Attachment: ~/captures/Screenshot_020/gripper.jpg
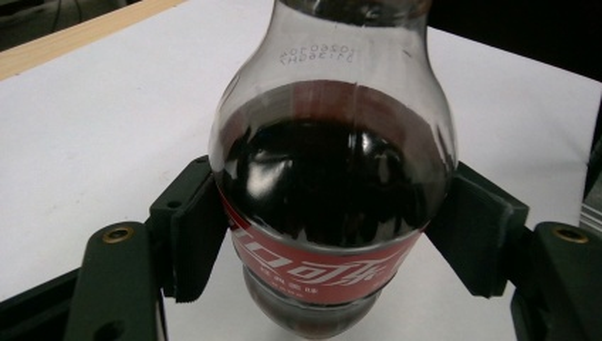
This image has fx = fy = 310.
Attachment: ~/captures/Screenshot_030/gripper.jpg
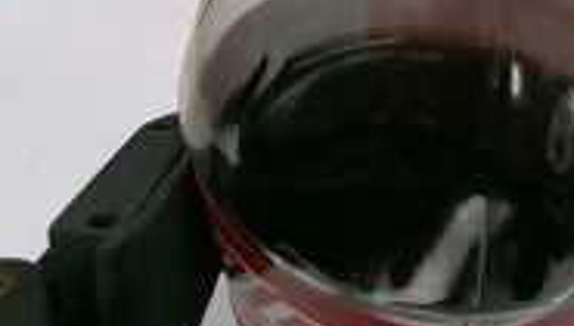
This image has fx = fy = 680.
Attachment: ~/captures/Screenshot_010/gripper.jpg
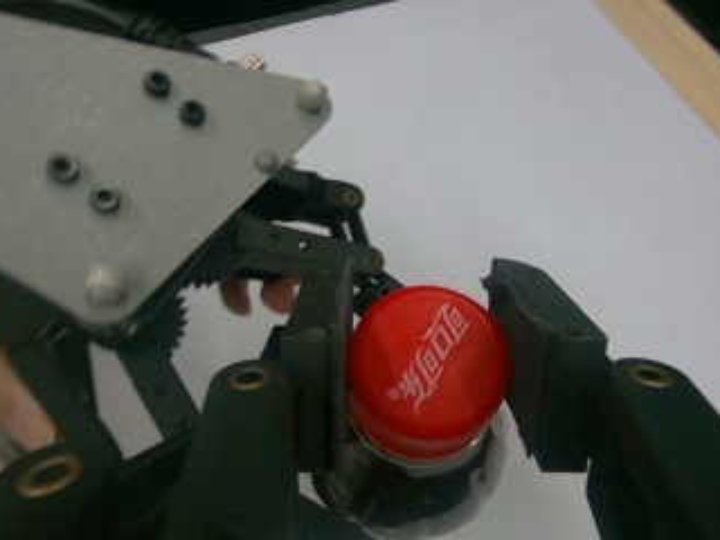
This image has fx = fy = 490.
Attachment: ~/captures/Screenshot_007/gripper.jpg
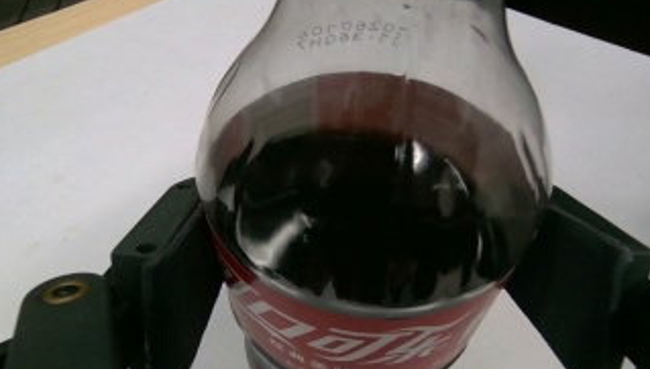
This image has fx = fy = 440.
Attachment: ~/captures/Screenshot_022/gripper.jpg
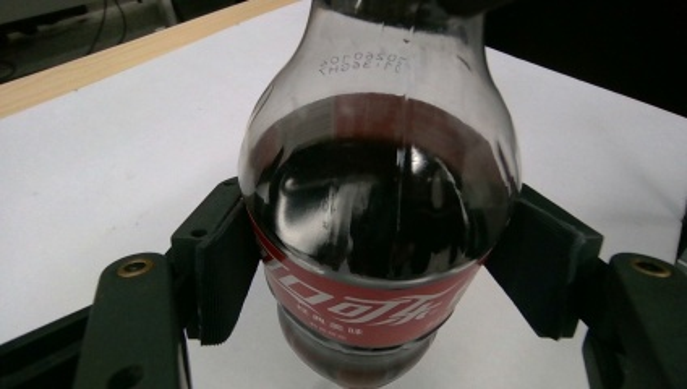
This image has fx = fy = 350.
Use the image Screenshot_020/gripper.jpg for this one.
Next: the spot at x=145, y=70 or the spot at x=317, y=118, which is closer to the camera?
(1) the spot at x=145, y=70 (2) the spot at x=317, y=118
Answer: 2
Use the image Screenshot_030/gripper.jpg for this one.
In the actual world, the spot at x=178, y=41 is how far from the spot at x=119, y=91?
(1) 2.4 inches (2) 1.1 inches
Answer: 2
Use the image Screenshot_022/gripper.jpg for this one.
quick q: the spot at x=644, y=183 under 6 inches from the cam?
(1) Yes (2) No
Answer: 2
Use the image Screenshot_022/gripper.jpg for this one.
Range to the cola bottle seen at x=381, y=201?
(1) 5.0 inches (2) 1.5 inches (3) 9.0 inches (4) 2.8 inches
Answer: 4
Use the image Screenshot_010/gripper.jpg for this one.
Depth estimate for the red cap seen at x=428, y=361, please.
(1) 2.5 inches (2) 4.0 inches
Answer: 2
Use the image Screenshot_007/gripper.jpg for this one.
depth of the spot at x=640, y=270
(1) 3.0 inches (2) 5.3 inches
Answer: 1
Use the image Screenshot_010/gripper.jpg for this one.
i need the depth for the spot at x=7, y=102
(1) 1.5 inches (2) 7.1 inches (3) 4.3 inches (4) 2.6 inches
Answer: 4
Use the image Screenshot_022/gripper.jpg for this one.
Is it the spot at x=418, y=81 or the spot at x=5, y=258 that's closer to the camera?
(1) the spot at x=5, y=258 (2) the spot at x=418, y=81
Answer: 2
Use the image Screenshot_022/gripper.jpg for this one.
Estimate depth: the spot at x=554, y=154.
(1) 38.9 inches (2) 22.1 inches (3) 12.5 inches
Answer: 3
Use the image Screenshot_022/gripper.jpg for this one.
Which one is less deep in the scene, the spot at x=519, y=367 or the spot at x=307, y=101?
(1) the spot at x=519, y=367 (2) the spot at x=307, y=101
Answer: 2
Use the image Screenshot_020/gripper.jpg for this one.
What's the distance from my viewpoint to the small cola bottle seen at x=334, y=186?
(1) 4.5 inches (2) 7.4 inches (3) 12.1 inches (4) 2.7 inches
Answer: 4
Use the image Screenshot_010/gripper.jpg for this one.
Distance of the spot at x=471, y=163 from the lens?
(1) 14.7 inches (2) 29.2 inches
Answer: 1
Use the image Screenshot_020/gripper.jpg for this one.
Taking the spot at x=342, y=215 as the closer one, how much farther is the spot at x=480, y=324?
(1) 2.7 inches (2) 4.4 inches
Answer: 2
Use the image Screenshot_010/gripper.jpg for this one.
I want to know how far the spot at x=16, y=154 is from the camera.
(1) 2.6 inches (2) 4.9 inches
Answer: 1
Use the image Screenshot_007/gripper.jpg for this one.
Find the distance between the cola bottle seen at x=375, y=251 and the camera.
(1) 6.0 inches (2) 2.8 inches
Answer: 2
